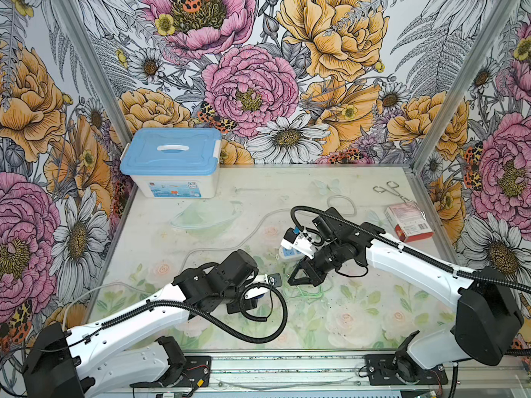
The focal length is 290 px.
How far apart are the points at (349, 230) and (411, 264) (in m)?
0.176
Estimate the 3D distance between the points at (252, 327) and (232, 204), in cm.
45.9
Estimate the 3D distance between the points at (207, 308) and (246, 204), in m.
0.587
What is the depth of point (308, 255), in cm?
71.5
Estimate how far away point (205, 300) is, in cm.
54.2
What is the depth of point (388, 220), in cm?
106.1
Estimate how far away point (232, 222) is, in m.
1.065
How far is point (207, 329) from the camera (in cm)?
82.5
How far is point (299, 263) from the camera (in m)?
0.726
